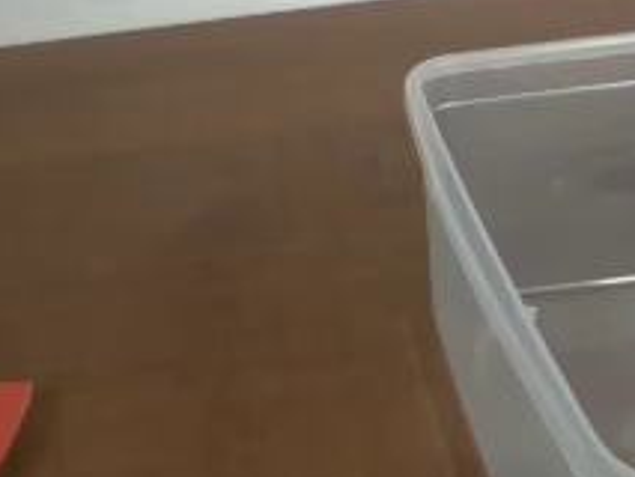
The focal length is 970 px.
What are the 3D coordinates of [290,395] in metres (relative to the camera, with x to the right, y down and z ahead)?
(-0.010, 0.054, 0.343)

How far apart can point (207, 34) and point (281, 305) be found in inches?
10.36

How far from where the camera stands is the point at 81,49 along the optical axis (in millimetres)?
584

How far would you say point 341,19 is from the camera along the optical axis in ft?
1.96

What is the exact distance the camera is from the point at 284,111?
1.661 feet

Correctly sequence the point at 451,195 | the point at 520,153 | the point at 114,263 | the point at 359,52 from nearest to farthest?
the point at 451,195
the point at 520,153
the point at 114,263
the point at 359,52

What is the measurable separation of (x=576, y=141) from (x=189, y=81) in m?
0.26

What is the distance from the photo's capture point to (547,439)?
0.712ft

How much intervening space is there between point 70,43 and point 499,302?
1.428ft

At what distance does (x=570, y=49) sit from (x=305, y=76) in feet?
0.74

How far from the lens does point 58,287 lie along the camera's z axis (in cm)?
39.5

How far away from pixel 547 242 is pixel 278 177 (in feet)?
0.45

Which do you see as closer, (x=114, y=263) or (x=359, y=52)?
(x=114, y=263)

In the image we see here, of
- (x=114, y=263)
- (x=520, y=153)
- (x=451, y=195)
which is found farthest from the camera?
(x=114, y=263)

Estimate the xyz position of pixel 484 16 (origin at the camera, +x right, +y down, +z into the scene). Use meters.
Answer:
(0.098, -0.133, 0.589)

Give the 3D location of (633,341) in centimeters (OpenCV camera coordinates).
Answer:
(11.0, 3.6, 36.2)

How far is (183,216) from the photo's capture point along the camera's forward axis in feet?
1.42

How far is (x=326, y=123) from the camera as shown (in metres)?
0.49

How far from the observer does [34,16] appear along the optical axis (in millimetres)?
586

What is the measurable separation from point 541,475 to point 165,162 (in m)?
0.28

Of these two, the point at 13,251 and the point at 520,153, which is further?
the point at 13,251

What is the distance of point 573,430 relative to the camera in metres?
0.21
